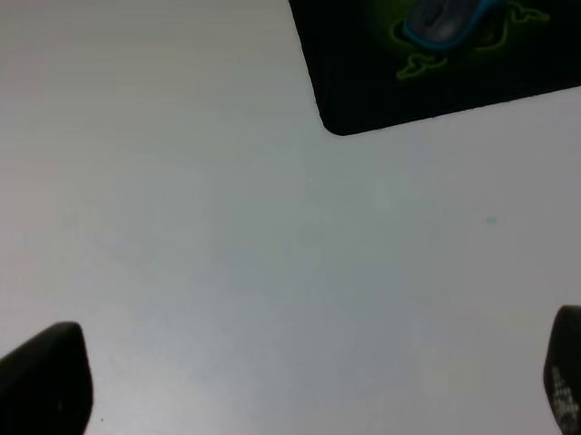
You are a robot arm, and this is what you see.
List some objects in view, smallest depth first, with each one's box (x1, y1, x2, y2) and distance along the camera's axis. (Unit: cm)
- black mouse pad: [290, 0, 581, 135]; 47.9 cm
- blue computer mouse: [404, 0, 503, 52]; 47.9 cm

